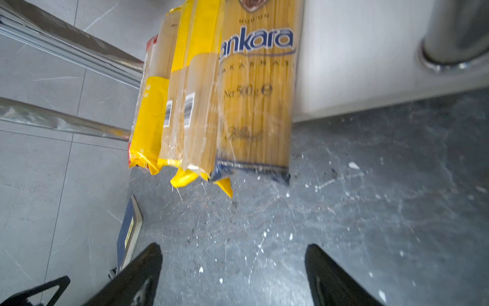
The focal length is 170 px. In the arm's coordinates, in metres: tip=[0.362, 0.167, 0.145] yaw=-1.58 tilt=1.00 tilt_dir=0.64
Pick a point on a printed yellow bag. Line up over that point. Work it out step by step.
Printed yellow bag: at (263, 24)
Where the gripper would land: (315, 226)
Error right in the picture ≈ 0.011 m (as if seen from straight overhead; perspective puts the point's pixel left of the landing spot)
Error up in the picture ≈ 0.168 m
Picture right, in the arm's axes = (cos(yaw), sin(yaw)) = (cos(-1.58), sin(-1.58)) = (-0.009, -1.000)
Picture up, in the arm's axes = (-sin(yaw), cos(yaw)) = (1.000, -0.009)
Move = error right × picture right + error up × picture up = 0.011 × (-0.009, -1.000) + 0.168 × (1.000, -0.009) = (0.168, -0.013) m
Goal = tip + move = (0.362, 0.167) + (0.168, -0.013) = (0.530, 0.154) m
Length of the move = √(0.168² + (-0.013)²) = 0.169 m
Lined up before moving (within 0.02 m)? 0.169 ≥ 0.02, so no
